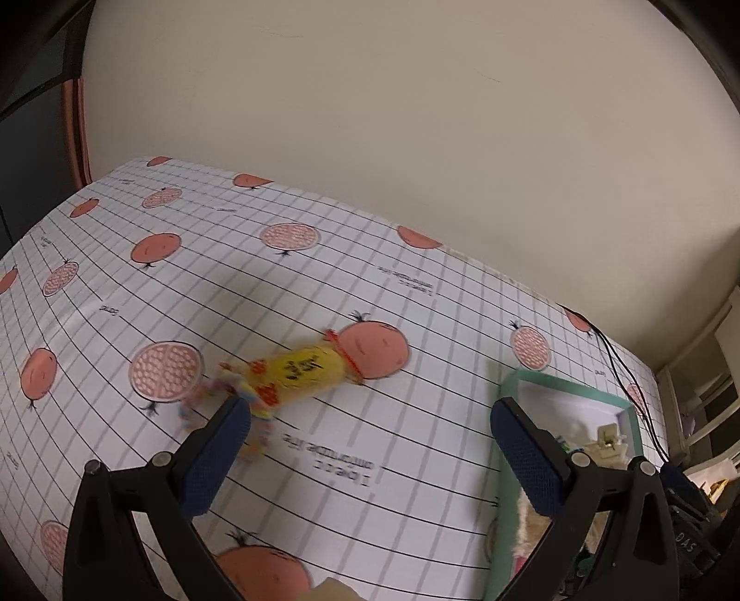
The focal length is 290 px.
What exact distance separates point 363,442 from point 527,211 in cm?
37.8

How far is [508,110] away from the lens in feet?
0.889

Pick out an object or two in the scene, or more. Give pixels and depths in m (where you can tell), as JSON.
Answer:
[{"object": "pastel hair tie", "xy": [208, 407]}, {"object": "yellow snack packet", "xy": [301, 370], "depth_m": 0.196}]

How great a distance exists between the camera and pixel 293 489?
0.535ft

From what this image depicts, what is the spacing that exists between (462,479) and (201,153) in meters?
0.693

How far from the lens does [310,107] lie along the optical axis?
0.355 meters

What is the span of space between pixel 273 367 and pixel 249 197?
1.005 feet

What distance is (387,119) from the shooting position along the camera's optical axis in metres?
0.338

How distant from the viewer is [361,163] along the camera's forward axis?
15.41 inches

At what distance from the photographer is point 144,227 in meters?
0.290

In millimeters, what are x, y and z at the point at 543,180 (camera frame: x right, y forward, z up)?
(249, 314, 196)

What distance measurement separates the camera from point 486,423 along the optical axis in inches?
8.96

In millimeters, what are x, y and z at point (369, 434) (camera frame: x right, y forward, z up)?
(1, 203, -88)

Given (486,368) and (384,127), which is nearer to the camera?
(486,368)

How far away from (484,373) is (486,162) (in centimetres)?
28.7

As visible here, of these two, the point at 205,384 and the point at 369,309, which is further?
the point at 369,309

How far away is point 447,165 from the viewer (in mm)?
354

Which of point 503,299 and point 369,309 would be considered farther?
point 503,299
